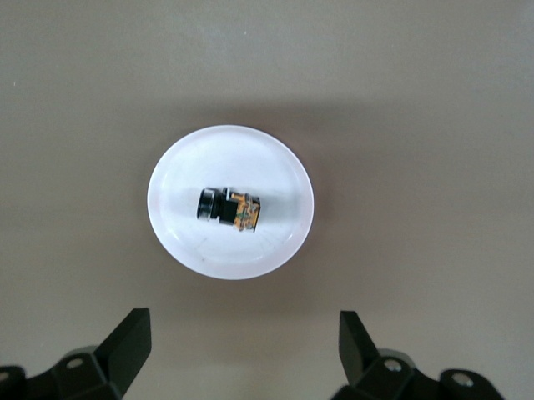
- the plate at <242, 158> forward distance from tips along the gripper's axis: 203mm.
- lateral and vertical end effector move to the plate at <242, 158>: 17mm to the left, 84mm up.
